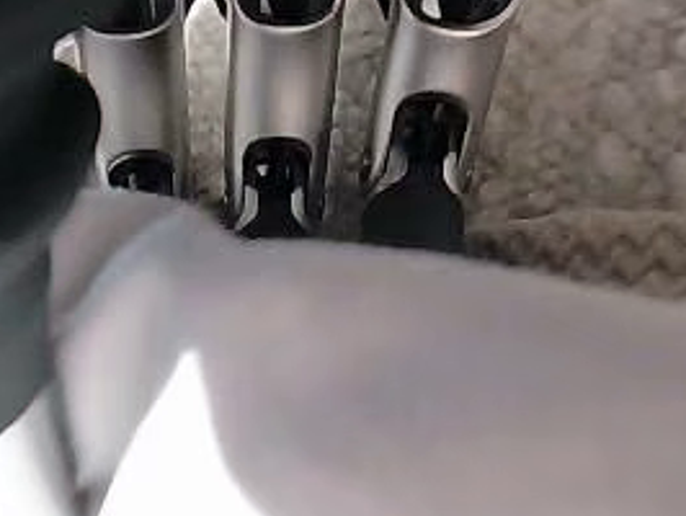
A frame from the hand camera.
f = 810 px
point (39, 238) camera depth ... 7.2 cm
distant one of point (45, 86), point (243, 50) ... point (243, 50)
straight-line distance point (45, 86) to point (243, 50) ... 5.0 cm
